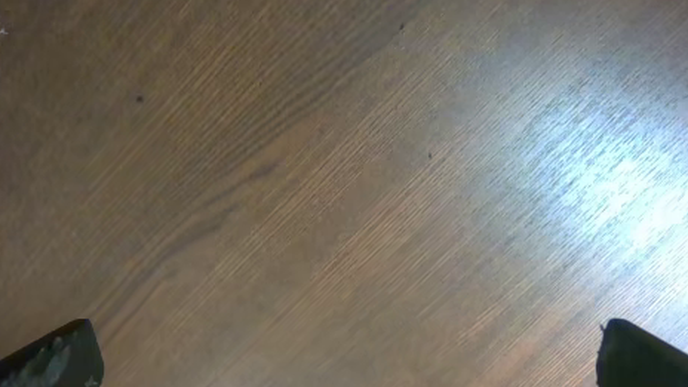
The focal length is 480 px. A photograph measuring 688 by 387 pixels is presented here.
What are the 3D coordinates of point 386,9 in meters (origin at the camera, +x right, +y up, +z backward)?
(0.025, 0.107, -0.273)

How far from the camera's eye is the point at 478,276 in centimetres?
33.6

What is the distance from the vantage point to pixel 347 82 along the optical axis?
11.21 inches

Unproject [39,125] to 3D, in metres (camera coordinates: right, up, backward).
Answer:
(-0.176, 0.040, -0.278)

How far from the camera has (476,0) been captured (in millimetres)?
276

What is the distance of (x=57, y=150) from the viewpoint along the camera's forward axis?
0.28 metres

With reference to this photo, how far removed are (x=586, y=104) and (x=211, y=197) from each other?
0.805 feet

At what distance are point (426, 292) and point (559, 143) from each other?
0.13m

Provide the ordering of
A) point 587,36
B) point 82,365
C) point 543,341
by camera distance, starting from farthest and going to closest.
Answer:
point 543,341 → point 587,36 → point 82,365

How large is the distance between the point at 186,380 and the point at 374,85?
240 millimetres

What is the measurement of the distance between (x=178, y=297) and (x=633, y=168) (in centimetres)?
31.6

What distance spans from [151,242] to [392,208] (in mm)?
154

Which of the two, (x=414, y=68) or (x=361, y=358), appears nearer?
(x=414, y=68)

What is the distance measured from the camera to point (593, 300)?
0.35 meters

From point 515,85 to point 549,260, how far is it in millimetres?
128

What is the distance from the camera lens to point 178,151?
29.0 cm

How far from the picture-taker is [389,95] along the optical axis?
0.951 ft

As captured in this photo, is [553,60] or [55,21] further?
[553,60]

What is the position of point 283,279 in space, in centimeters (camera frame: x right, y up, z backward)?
(-4.0, -5.7, -32.3)

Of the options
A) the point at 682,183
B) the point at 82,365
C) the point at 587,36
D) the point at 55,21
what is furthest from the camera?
the point at 682,183

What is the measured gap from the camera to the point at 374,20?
0.901 feet

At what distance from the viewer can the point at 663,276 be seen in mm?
350

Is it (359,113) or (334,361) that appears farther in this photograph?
(334,361)
